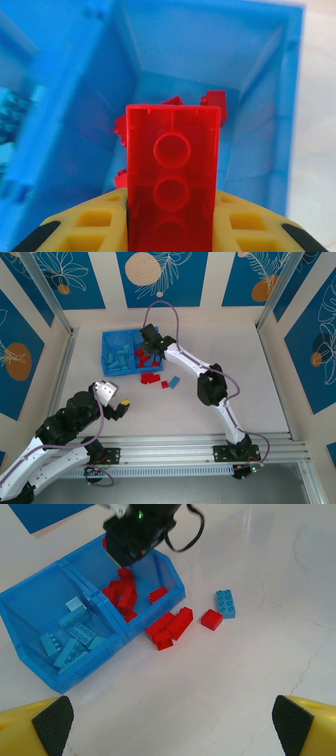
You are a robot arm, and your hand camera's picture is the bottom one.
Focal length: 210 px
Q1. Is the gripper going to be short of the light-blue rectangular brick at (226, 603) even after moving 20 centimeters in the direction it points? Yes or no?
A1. yes

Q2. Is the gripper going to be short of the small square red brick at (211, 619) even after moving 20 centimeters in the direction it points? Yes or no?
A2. yes

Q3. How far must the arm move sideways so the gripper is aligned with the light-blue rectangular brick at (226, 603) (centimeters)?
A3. right by 11.5 centimeters

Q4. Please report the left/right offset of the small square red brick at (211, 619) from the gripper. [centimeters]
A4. right by 8.0 centimeters

